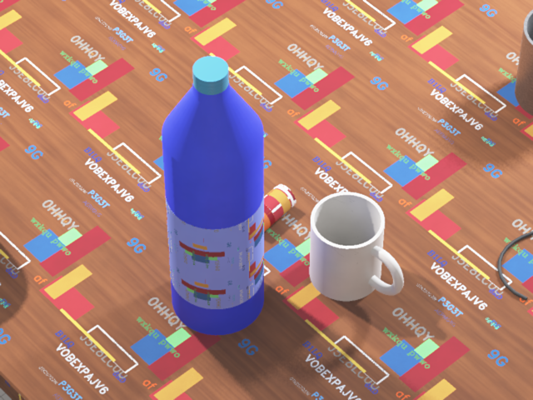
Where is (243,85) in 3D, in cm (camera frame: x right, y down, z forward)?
(-2.4, -12.0, 203.7)

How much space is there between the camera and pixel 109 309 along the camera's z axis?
1844 millimetres

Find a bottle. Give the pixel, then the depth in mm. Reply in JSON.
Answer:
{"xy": [215, 203], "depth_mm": 1681}

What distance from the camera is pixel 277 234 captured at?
190.4 cm

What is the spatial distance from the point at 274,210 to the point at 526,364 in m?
0.29

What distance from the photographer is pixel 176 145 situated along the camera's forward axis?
1.65 metres

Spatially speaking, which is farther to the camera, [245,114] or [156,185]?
[156,185]

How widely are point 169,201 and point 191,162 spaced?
77mm

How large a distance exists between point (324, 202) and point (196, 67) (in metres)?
0.27

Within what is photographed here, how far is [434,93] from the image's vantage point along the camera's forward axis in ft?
6.66

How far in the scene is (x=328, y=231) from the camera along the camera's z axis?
186.7 centimetres

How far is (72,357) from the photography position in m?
1.81

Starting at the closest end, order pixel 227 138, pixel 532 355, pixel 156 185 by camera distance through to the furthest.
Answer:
pixel 227 138
pixel 532 355
pixel 156 185

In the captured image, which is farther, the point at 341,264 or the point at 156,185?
the point at 156,185

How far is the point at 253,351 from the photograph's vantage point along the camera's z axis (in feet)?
5.95

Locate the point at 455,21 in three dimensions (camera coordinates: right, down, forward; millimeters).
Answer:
(205, -193, 2099)

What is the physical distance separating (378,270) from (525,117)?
10.82 inches

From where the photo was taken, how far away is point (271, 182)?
6.392ft
